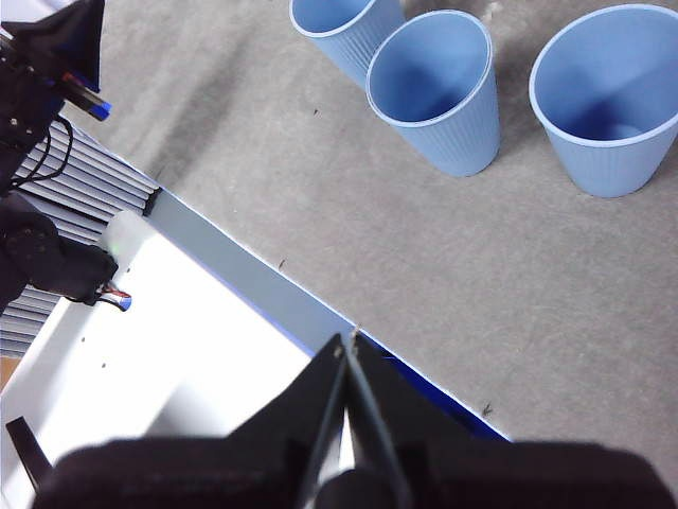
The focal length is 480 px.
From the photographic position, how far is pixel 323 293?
1.383 feet

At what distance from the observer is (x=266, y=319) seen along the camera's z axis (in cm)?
45.0

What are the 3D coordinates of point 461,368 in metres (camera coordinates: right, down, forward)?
(0.084, 0.085, 0.351)

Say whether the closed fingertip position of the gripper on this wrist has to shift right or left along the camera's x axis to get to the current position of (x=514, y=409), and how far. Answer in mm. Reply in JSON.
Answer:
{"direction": "right", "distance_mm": 114}

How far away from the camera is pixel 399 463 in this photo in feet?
0.234

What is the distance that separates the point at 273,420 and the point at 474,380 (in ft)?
0.942

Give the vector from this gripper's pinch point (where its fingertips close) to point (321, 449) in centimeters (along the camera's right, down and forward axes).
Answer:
(-0.5, 1.0, -4.6)

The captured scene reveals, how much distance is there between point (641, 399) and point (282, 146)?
37.4 cm

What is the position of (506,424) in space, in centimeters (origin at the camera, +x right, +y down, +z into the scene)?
(10.9, 11.7, 32.7)

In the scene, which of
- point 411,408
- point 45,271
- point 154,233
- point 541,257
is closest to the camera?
point 411,408

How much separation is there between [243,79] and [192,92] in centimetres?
7.8

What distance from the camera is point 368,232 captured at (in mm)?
419

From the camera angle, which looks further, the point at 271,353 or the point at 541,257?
the point at 271,353

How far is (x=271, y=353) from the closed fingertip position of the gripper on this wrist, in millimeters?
316

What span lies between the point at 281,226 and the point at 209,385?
0.546 ft

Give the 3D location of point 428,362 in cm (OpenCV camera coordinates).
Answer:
(6.2, 8.3, 36.3)

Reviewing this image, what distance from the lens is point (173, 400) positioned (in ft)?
1.544

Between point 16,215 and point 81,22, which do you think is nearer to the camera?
point 81,22

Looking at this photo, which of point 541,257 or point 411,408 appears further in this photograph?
point 541,257

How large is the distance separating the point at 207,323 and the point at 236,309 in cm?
3.7

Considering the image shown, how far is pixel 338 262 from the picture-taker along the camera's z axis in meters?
0.424

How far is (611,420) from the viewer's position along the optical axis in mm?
300

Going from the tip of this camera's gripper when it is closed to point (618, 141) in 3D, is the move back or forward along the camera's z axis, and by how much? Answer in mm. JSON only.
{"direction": "forward", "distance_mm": 112}

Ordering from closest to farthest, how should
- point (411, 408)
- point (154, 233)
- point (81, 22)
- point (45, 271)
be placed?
point (411, 408) → point (81, 22) → point (45, 271) → point (154, 233)

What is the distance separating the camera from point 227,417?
0.438 m

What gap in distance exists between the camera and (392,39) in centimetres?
32.5

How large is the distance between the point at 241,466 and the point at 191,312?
1.519ft
